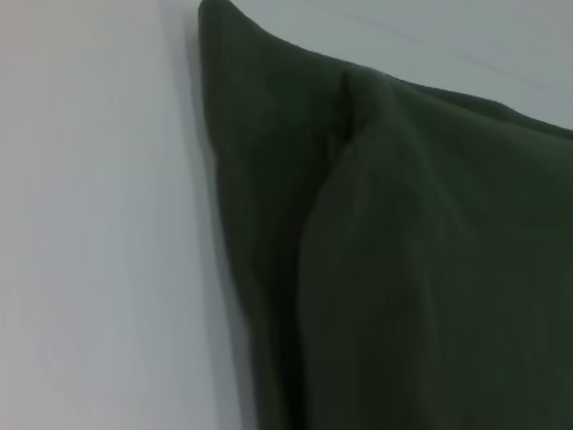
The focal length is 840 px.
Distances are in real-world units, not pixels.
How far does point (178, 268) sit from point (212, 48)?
9.2cm

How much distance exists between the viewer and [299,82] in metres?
0.299

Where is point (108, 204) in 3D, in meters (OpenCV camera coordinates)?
(-0.049, -0.003, 0.228)

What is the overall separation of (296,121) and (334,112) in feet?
0.060

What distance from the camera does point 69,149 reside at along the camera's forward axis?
9.19 inches

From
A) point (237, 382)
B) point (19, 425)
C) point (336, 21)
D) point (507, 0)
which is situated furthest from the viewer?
point (507, 0)

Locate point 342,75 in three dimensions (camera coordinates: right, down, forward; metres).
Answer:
(0.020, -0.051, 0.309)

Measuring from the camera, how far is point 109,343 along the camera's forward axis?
0.203 metres

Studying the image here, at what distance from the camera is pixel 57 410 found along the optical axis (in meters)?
0.187

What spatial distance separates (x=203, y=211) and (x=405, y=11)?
0.575 feet

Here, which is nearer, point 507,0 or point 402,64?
point 402,64

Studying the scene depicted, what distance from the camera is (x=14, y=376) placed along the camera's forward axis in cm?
18.7

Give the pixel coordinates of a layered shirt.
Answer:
(485, 332)

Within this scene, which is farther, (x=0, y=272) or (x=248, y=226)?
(x=248, y=226)

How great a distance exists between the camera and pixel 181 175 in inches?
9.81

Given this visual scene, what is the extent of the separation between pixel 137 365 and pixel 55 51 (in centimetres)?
10.4

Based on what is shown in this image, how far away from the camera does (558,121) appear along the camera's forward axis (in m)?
0.389

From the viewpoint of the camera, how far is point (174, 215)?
238mm
